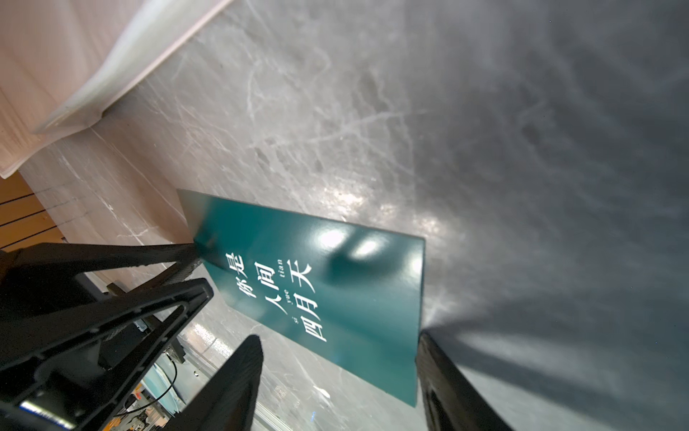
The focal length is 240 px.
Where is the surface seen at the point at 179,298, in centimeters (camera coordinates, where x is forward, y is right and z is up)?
(13.7, -8.9, -4.6)

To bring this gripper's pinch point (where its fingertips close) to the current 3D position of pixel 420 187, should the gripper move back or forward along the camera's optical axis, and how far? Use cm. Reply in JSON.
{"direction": "back", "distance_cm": 2.5}

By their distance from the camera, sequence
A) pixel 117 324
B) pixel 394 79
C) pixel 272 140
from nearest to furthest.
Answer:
pixel 394 79 < pixel 272 140 < pixel 117 324

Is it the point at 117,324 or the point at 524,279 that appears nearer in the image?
the point at 524,279

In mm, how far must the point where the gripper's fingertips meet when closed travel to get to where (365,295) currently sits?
22

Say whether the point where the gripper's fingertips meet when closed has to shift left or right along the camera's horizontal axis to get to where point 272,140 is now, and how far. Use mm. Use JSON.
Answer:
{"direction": "left", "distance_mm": 25}

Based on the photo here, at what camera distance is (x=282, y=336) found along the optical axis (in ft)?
0.54

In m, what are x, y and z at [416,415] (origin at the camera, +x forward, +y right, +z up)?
(0.124, 0.040, -0.098)

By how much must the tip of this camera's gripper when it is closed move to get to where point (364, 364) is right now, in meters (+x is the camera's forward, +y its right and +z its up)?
(0.031, 0.013, -0.025)

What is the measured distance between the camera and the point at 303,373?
0.17 meters

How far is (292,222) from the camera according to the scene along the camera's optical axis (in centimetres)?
10.6

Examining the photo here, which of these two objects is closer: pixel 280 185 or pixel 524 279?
pixel 524 279

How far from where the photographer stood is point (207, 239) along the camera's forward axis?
0.513ft

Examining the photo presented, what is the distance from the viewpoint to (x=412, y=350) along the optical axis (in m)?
0.10

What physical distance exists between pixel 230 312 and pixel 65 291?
0.10 metres

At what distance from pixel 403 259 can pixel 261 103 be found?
7.2 centimetres

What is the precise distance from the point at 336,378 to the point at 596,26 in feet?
0.57

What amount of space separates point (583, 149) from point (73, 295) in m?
0.22

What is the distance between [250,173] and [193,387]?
52.8 centimetres

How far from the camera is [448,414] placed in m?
0.07

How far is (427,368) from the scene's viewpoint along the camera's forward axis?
0.272 ft

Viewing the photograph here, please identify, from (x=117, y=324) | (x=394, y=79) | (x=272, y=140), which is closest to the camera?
(x=394, y=79)

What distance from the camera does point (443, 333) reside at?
3.55 inches

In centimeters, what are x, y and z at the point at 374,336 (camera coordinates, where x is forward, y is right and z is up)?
(11.2, 1.7, -5.4)

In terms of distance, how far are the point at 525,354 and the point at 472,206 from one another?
0.05 metres

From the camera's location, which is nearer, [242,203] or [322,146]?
[322,146]

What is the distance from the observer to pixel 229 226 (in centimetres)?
13.5
